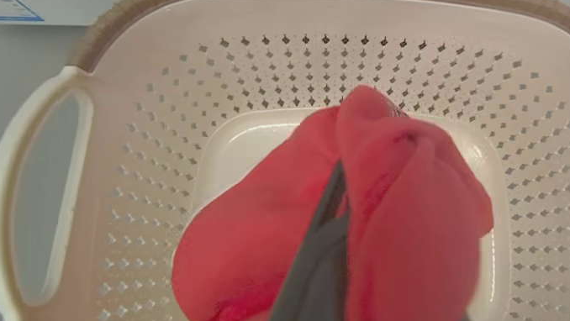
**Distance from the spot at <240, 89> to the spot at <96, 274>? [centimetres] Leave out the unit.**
15.4

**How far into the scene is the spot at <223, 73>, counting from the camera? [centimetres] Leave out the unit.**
30.3

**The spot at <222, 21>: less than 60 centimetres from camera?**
yes

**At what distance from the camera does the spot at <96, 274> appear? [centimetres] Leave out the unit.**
24.0

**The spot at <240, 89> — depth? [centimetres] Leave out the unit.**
32.5

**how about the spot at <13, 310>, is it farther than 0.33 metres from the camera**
no

